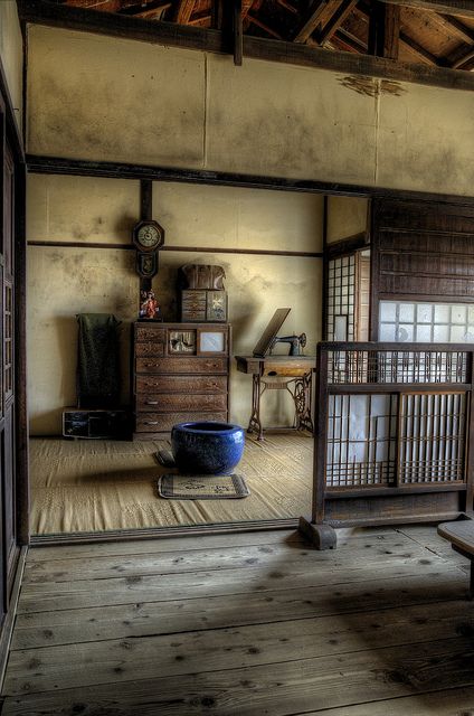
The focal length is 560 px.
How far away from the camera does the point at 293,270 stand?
7.11 m

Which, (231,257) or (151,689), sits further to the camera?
(231,257)

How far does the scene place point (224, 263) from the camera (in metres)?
6.88

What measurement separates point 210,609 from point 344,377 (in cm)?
162

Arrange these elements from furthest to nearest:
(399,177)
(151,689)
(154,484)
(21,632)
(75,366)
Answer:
(75,366), (154,484), (399,177), (21,632), (151,689)

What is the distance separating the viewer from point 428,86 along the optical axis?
3764 millimetres

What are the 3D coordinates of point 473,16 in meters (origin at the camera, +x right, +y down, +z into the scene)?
(1.37, -1.98, 3.25)

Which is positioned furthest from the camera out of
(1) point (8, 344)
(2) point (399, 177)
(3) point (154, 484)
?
(3) point (154, 484)

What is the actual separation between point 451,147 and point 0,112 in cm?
293

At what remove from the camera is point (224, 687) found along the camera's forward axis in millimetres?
1995

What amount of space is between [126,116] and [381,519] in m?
2.89

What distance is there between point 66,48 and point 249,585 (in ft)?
10.0

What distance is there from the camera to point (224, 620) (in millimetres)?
2463

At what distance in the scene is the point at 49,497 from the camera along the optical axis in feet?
13.5

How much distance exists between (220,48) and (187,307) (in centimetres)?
333

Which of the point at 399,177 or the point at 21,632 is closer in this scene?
the point at 21,632

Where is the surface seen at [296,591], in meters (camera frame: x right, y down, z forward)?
(0.29, 1.14, 2.75)

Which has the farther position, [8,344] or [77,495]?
[77,495]

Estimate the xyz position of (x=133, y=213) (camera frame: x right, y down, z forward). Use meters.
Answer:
(-1.21, -1.70, 6.60)

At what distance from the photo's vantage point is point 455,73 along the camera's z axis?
3795mm

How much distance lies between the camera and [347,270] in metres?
6.62

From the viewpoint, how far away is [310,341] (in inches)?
285

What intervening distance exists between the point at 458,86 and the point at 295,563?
327 cm
